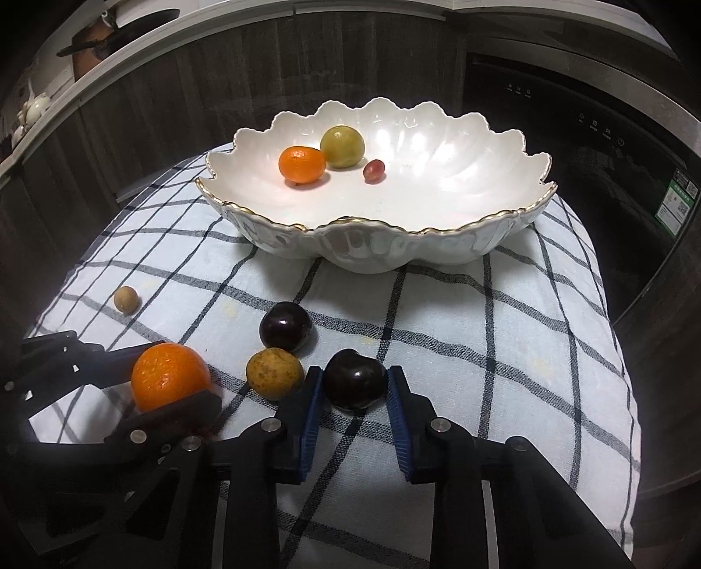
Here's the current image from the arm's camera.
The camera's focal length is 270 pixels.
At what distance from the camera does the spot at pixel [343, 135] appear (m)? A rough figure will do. approx. 0.24 metres
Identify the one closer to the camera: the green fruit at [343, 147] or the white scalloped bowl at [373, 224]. the white scalloped bowl
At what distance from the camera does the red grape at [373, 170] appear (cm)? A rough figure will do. approx. 23 centimetres
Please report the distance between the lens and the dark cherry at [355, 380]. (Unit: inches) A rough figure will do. approx. 4 inches
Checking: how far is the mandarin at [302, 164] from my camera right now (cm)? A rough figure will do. approx. 22 centimetres
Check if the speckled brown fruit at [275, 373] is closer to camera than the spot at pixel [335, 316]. yes
